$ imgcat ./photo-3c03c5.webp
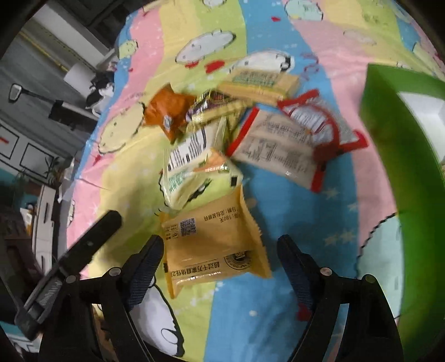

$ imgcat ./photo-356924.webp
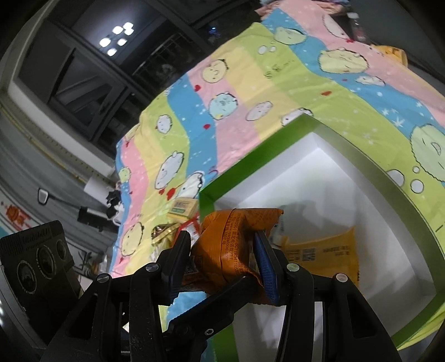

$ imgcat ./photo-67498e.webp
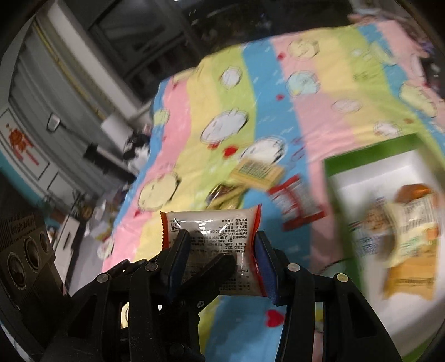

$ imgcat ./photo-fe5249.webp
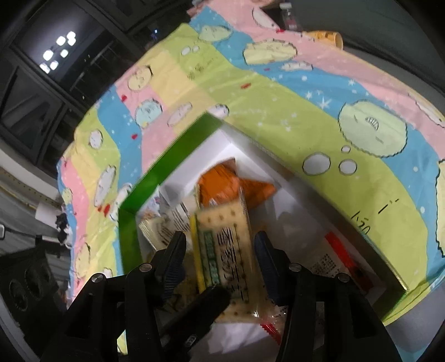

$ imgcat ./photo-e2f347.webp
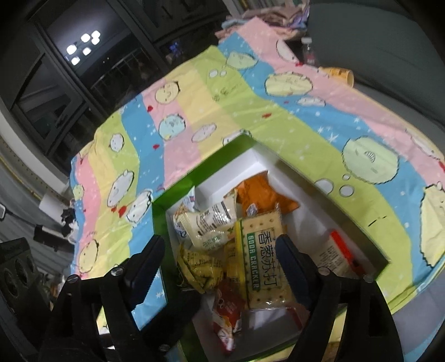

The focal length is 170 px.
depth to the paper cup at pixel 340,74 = 336 mm.
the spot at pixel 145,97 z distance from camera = 556 mm.
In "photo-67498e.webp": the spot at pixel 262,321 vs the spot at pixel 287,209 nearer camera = The spot at pixel 262,321.
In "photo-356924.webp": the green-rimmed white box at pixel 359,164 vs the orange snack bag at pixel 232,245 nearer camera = The orange snack bag.
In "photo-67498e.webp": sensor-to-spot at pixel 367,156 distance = 172 mm.
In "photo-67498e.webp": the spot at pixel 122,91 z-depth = 1021 mm.
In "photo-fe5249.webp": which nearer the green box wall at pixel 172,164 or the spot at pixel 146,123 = The green box wall at pixel 172,164.
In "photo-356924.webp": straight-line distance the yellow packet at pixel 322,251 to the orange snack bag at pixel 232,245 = 104 mm.
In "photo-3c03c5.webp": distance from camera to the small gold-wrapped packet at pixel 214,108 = 156 mm.
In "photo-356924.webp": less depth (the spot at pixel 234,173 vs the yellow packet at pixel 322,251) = The yellow packet at pixel 322,251.
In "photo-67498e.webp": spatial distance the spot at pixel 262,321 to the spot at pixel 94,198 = 2513 mm.
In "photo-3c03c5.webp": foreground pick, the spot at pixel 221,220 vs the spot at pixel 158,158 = The spot at pixel 221,220.
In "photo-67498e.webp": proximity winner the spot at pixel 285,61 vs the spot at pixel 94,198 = The spot at pixel 285,61.
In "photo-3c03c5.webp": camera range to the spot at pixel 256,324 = 107 mm.
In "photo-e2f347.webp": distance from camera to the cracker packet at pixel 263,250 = 160 mm.
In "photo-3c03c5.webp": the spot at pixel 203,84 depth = 240 mm.
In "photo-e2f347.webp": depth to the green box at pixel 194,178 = 282 mm.
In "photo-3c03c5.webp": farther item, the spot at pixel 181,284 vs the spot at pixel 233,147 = The spot at pixel 233,147.
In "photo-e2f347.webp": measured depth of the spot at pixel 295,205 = 212 mm.
